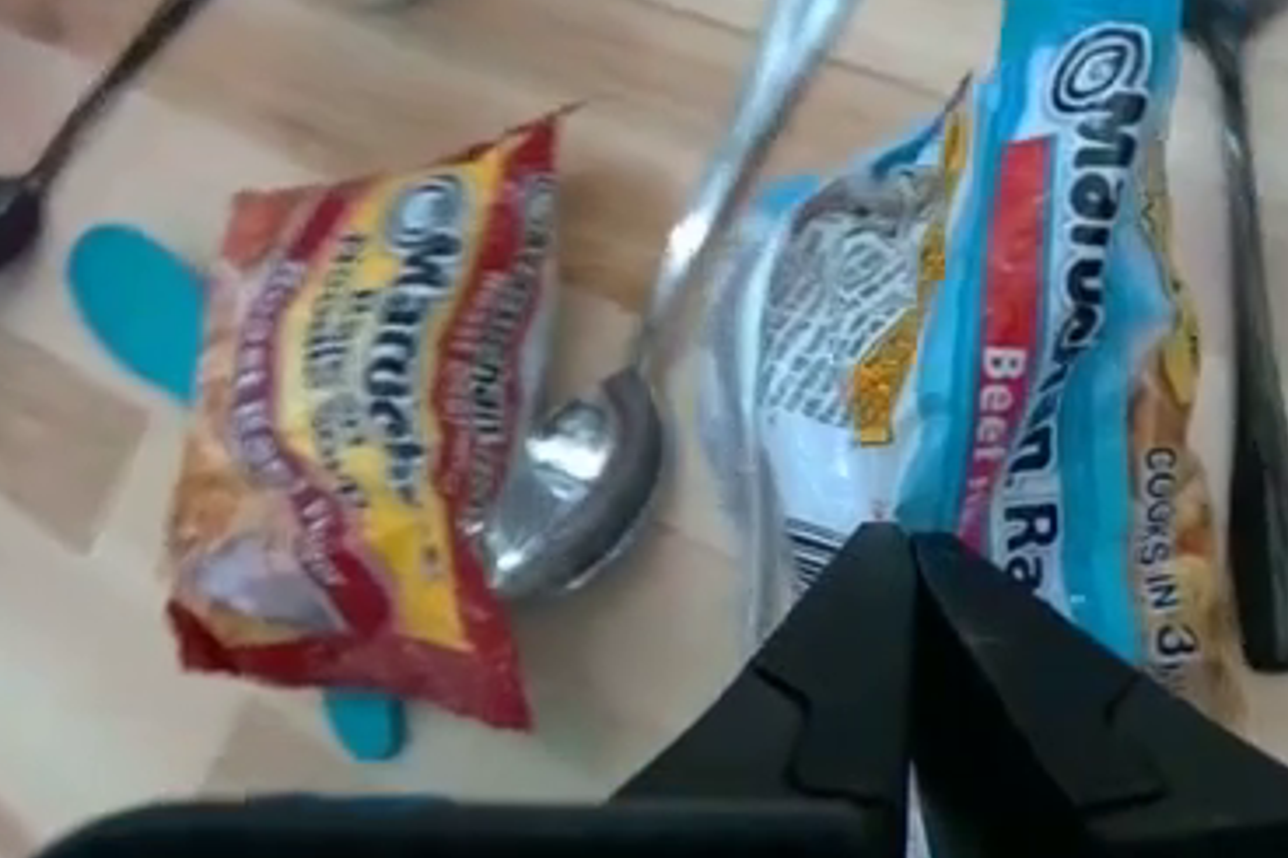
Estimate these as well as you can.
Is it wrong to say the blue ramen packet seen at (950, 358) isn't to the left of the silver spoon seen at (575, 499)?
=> No.
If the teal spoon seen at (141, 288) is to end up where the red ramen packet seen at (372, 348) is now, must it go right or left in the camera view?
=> Right.
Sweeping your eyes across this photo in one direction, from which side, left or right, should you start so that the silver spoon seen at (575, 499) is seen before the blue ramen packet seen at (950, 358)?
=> Left.
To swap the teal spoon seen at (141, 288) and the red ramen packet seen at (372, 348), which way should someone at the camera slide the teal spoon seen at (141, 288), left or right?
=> Right.
